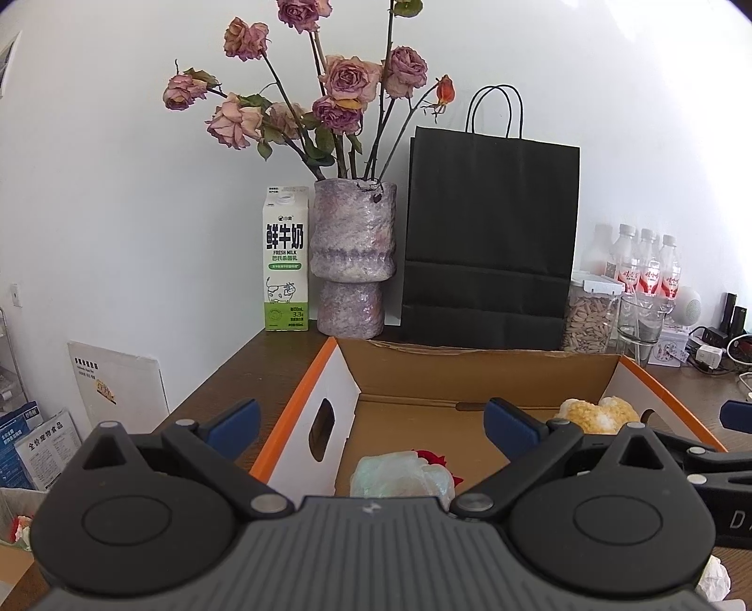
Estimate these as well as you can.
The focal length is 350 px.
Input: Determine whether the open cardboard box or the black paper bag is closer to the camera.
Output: The open cardboard box
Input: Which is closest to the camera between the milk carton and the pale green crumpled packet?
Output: The pale green crumpled packet
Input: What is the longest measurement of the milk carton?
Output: Roughly 234 mm
